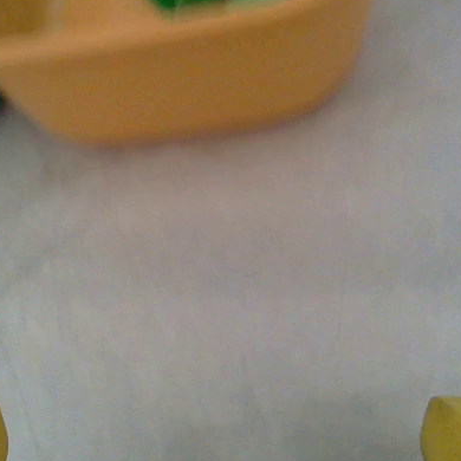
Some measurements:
1. Facing the lens head-on, would the orange-yellow container seen at x=70, y=39 be off to your left or right? Return JSON.
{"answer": "right"}
2. Suppose the arm on whichever side of the frame is closer handles the orange-yellow container seen at x=70, y=39. Is that the left-side arm? Return JSON.
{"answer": "yes"}
